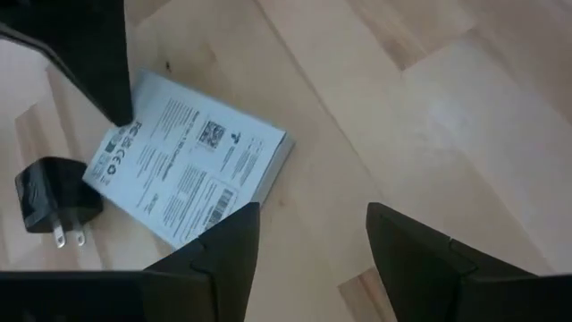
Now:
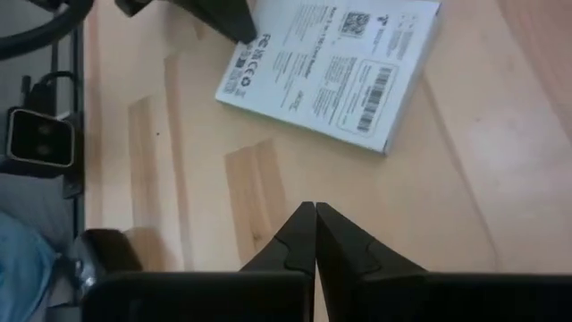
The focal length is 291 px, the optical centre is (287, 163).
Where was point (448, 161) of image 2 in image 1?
[302, 84]
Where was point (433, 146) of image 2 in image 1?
[288, 76]
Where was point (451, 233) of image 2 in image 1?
[316, 140]
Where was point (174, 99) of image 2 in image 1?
[63, 101]
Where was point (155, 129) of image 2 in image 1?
[47, 133]
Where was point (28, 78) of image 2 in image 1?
out of view
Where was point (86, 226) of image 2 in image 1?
out of view
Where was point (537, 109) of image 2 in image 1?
[355, 27]
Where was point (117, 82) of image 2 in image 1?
out of view
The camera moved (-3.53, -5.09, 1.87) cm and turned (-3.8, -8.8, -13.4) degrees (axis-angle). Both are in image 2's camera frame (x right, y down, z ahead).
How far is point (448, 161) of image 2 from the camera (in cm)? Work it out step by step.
Same point in image 1: (302, 84)
Lens distortion: small
Corrected for the turn = (302, 84) rotated by (3.8, 8.8, 13.4) degrees = (369, 72)
Disparity in y = 72 - 161 = -89 px
Pixels from centre = 72 - 163 = -91 px
Depth = (focal length * move down - pixels from centre * move ahead) / disparity = (291 * (-5.09) - (-91) * 1.87) / (-89) = (-1481.19 - (-170.17)) / (-89) = -1311.02 / (-89) = 14.7 cm
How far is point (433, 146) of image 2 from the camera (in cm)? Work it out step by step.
Same point in image 1: (288, 76)
Lens distortion: small
Corrected for the turn = (288, 76) rotated by (3.8, 8.8, 13.4) degrees = (357, 61)
Disparity in y = 61 - 146 = -85 px
Pixels from centre = 61 - 163 = -102 px
Depth = (focal length * move down - pixels from centre * move ahead) / disparity = (291 * (-5.09) - (-102) * 1.87) / (-85) = (-1481.19 - (-190.74)) / (-85) = -1290.45 / (-85) = 15.2 cm
